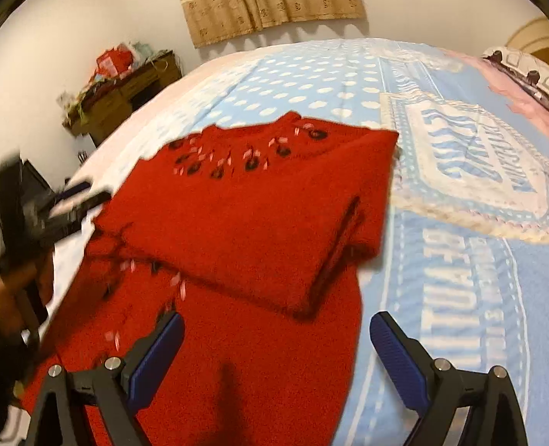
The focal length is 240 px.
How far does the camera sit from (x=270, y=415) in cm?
9.5

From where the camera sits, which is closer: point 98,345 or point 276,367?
point 276,367

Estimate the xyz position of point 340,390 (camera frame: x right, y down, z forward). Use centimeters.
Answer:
(3.6, 9.0, 10.0)

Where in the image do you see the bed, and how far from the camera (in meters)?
[447,290], 0.129 meters

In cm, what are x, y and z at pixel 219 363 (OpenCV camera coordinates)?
(-3.5, 8.7, 12.6)

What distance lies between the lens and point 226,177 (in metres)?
0.278

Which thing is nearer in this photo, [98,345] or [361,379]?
[361,379]

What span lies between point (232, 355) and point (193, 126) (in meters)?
0.438

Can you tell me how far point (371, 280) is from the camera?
0.500 ft

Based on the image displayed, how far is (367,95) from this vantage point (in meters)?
0.343

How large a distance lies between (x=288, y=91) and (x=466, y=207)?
38.6cm

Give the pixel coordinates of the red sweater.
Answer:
(243, 228)

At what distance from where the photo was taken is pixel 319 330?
12.7 centimetres

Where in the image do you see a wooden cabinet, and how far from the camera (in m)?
(120, 97), 1.413 m

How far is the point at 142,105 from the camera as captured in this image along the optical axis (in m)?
1.764

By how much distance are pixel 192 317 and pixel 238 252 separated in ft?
0.201

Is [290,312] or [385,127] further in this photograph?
[385,127]

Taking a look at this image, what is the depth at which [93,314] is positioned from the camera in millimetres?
181

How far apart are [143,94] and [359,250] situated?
2.440 meters

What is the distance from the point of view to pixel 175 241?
8.32 inches
